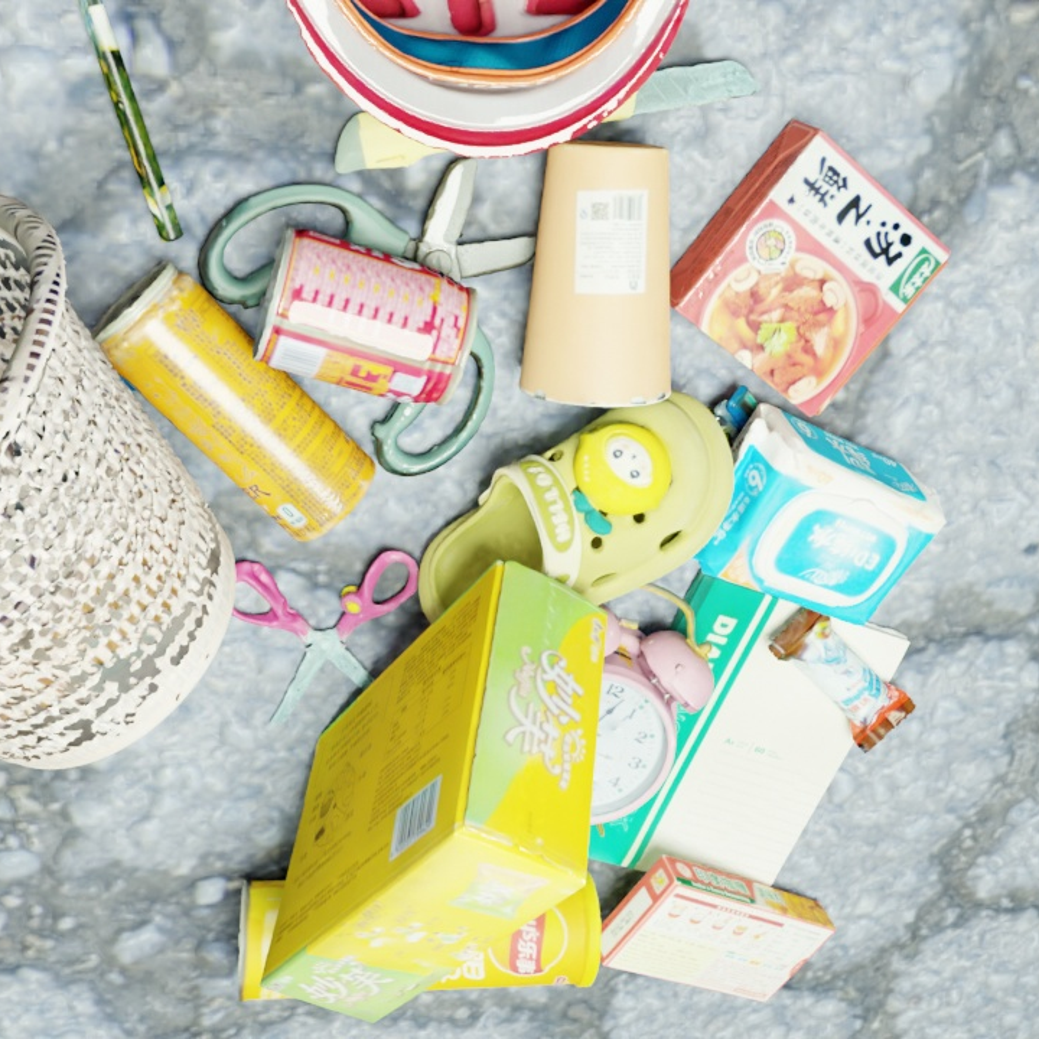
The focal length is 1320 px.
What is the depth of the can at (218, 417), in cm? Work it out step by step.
Edges: (125, 293), (347, 514)
Actual size parallel to the image plane ~ 15.5 cm
Size in pixels = sqrt((347 - 125)**2 + (514 - 293)**2) = 313 px
Depth = focal length * actual size / size in pixels = 1320 * 15.5 / 313 = 65.4 cm
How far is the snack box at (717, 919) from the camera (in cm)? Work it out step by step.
Edges: (616, 906), (814, 952)
Actual size parallel to the image plane ~ 13.1 cm
Size in pixels = sqrt((814 - 616)**2 + (952 - 906)**2) = 203 px
Depth = focal length * actual size / size in pixels = 1320 * 13.1 / 203 = 85.2 cm
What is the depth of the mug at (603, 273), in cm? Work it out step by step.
Edges: (596, 143), (596, 408)
Actual size parallel to the image plane ~ 13.2 cm
Size in pixels = 408 - 143 = 265 px
Depth = focal length * actual size / size in pixels = 1320 * 13.2 / 265 = 65.8 cm
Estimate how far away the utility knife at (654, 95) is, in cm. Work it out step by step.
Edges: (336, 146), (757, 85)
Actual size parallel to the image plane ~ 20.7 cm
Size in pixels = sqrt((757 - 336)**2 + (146 - 85)**2) = 425 px
Depth = focal length * actual size / size in pixels = 1320 * 20.7 / 425 = 64.3 cm
